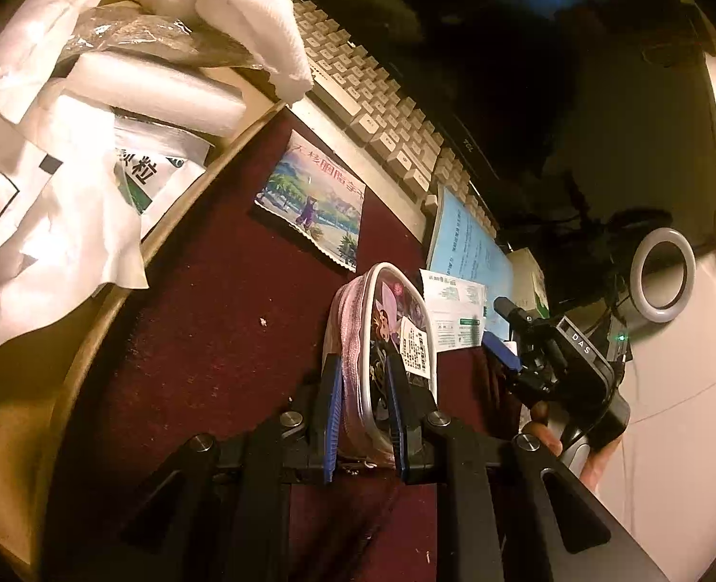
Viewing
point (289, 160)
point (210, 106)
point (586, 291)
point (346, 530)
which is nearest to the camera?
point (210, 106)

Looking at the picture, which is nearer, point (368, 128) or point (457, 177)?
point (368, 128)

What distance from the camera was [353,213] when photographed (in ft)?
0.609

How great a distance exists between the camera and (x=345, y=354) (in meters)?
0.123

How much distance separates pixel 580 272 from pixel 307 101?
447mm

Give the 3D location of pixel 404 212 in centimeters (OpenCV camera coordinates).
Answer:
(4.1, -7.0, 25.6)

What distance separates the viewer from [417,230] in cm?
26.2

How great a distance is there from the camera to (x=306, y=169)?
169mm

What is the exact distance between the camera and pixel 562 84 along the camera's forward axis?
0.709 feet

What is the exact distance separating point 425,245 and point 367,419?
190 mm

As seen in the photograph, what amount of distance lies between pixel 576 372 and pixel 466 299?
0.403ft

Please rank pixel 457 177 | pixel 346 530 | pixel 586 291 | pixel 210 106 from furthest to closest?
pixel 586 291
pixel 457 177
pixel 346 530
pixel 210 106

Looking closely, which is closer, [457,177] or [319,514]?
[319,514]

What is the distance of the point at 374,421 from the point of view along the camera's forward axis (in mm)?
105

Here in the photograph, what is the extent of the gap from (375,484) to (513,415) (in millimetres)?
247

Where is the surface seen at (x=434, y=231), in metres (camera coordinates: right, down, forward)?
(0.069, -0.054, 0.258)

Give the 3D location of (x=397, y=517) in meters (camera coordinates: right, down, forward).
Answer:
(0.022, 0.127, 0.130)

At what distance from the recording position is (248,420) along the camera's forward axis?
3.97 inches

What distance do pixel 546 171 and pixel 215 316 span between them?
1.352 feet

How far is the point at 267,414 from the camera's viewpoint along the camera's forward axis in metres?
0.108

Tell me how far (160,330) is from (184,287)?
2.0cm

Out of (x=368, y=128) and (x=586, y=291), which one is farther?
(x=586, y=291)

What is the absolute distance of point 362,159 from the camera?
0.780 ft
